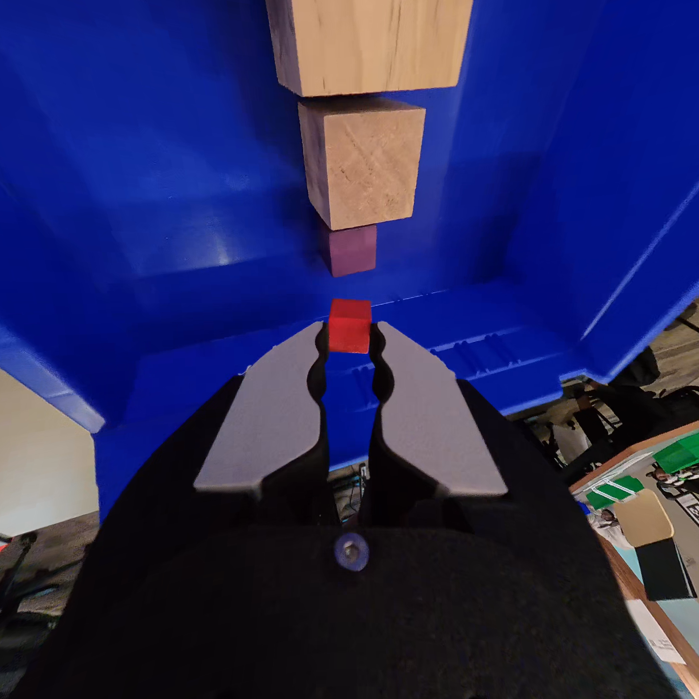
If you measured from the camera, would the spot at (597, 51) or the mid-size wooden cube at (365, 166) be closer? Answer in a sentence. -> Comparing the spot at (597, 51) with the mid-size wooden cube at (365, 166), the nearer to the camera is the mid-size wooden cube at (365, 166).
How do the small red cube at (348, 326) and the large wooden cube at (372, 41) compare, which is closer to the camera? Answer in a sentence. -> Comparing the small red cube at (348, 326) and the large wooden cube at (372, 41), the smaller distance from the camera belongs to the large wooden cube.
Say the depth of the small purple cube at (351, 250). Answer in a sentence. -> The estimated depth of the small purple cube at (351, 250) from the camera is 0.150 meters.
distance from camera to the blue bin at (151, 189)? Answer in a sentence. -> The range from the camera to the blue bin at (151, 189) is 0.130 meters.
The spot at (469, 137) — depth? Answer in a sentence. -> The spot at (469, 137) has a depth from the camera of 0.154 meters.
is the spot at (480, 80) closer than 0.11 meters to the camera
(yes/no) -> No.
